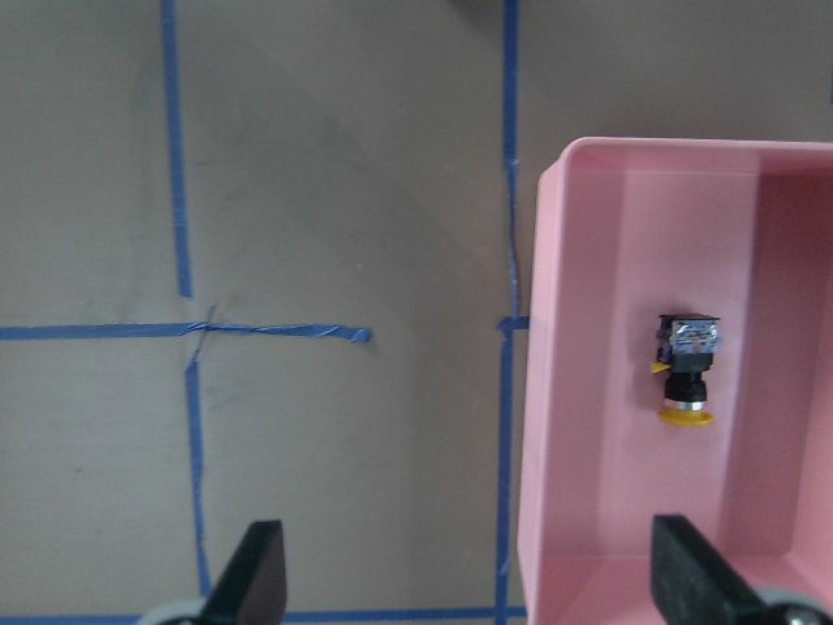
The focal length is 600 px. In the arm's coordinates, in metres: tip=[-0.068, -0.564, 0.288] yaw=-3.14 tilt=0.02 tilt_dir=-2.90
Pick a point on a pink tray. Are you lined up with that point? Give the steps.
Pink tray: pixel (655, 227)
Where the gripper would land: (431, 353)
Error right in the image ≈ 0.163 m
Error up in the image ≈ 0.089 m
Image right, in the arm's axes = (cos(yaw), sin(yaw)) = (cos(-3.14), sin(-3.14)) = (-1.000, -0.002)
Image up, in the arm's axes = (-sin(yaw), cos(yaw)) = (0.002, -1.000)
Move = error right · image right + error up · image up = 0.163 · (-1.000, -0.002) + 0.089 · (0.002, -1.000) = (-0.163, -0.089) m
New position = tip + move = (-0.068, -0.564) + (-0.163, -0.089) = (-0.231, -0.653) m
Length of the move = √((-0.163)² + (-0.089)²) = 0.186 m
Lined up (within 0.02 m)? 0.186 ≥ 0.02, so no
